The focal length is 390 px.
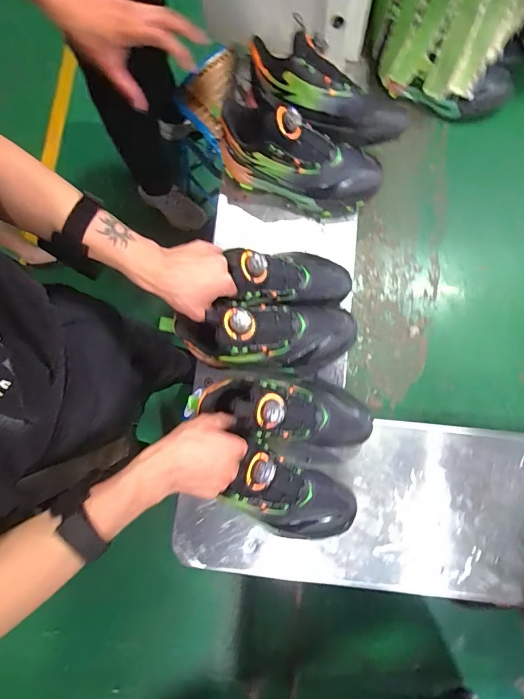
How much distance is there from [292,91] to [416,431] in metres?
0.544

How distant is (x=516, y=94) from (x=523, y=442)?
611 mm

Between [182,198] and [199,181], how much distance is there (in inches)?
3.46

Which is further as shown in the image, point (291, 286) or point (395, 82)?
point (395, 82)

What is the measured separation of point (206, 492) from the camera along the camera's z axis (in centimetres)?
44.7

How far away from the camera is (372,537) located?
1.815ft

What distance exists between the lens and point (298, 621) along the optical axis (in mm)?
1203

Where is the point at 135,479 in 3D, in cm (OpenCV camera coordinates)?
(-12.4, 12.9, 39.7)

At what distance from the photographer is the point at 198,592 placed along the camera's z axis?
1.300 meters

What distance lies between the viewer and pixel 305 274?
0.564 meters

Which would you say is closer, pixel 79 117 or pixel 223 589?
pixel 223 589

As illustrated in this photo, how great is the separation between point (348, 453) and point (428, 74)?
63.3 cm

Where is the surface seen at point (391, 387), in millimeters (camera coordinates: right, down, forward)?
(213, 61, 620)

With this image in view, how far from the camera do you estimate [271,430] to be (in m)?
0.507

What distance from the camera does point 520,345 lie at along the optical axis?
67.1 cm

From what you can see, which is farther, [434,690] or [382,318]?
[434,690]

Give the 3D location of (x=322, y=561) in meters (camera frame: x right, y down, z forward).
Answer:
(0.089, 0.304, 0.553)

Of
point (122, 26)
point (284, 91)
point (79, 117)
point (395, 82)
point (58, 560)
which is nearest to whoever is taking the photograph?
point (58, 560)

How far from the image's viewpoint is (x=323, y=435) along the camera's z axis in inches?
21.66

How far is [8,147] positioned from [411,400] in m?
0.601

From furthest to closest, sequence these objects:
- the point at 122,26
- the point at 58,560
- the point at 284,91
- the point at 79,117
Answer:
1. the point at 79,117
2. the point at 284,91
3. the point at 122,26
4. the point at 58,560

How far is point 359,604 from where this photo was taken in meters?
1.198

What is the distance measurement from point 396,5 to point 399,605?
1462mm
